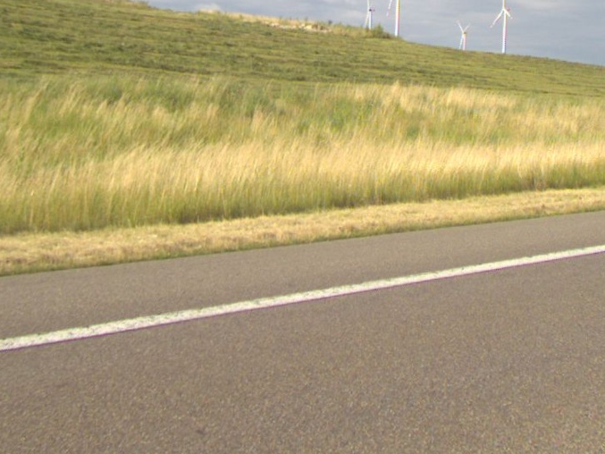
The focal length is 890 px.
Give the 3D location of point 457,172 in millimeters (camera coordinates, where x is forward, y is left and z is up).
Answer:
(18652, -3251, 1105)

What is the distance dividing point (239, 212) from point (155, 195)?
1.43 meters

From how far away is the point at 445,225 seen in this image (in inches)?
519

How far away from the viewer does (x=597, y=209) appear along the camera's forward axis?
16.0 metres

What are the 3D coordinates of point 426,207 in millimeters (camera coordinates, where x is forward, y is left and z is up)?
(15726, -2176, 343)

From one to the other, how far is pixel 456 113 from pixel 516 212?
86.4ft

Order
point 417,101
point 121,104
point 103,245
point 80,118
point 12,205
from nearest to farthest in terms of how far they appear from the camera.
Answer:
point 103,245 → point 12,205 → point 80,118 → point 121,104 → point 417,101

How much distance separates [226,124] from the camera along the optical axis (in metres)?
27.1

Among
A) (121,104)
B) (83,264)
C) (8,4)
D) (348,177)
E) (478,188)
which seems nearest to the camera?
(83,264)

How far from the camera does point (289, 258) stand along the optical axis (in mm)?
9960

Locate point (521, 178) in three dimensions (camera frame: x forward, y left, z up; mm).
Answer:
(20084, -4914, 1077)

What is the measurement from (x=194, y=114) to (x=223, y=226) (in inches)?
546

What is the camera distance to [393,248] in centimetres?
1074

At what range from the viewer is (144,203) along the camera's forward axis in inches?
557

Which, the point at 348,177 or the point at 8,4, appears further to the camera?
the point at 8,4

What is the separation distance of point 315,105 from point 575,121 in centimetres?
1242

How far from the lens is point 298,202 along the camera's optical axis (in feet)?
51.5

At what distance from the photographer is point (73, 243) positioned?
418 inches

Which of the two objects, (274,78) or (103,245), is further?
(274,78)

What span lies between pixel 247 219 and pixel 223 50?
42505 mm

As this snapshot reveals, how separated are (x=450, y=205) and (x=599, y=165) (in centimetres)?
769

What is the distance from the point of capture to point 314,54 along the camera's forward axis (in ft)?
202

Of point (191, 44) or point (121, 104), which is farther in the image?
point (191, 44)
